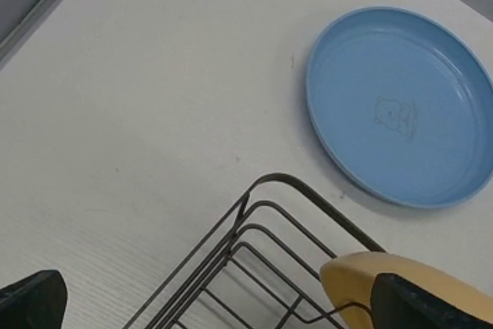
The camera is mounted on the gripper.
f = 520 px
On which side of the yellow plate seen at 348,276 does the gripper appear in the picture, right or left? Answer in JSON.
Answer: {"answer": "left"}
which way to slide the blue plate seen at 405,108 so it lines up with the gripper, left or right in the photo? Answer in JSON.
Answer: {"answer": "left"}
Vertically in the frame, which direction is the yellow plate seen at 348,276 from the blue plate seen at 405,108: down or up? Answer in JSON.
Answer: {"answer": "down"}
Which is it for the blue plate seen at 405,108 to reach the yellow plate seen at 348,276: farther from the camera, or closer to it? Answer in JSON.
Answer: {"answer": "closer"}
